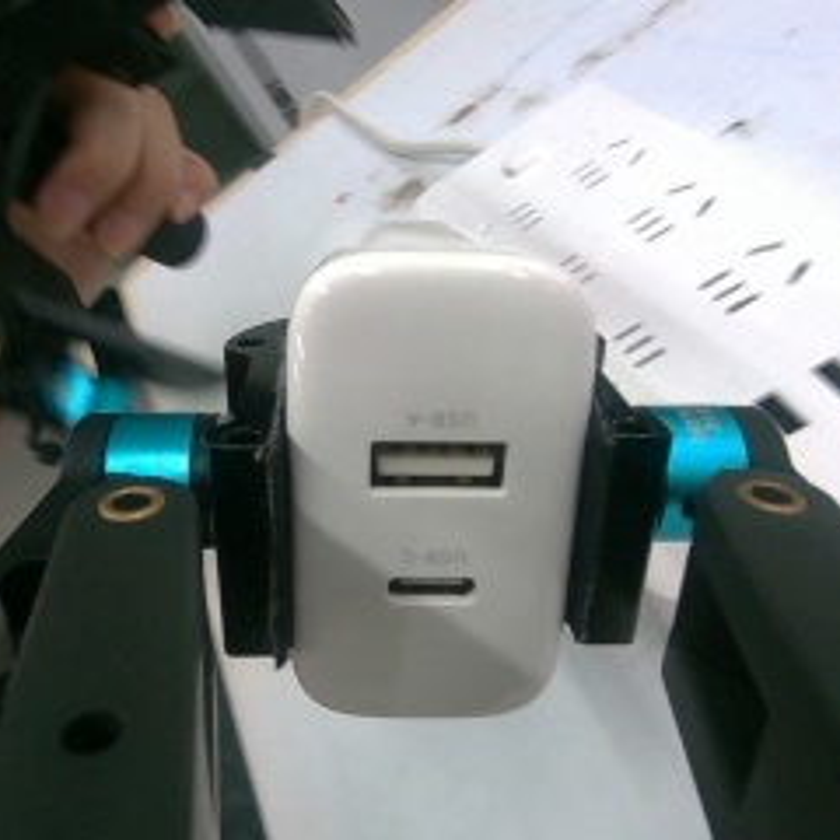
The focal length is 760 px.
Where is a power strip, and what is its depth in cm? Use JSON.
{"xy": [761, 309], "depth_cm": 18.2}
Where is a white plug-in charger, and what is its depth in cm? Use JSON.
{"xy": [442, 358], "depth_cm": 8.5}
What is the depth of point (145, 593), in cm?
6.3
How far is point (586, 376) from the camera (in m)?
0.086
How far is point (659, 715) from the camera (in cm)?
16.4
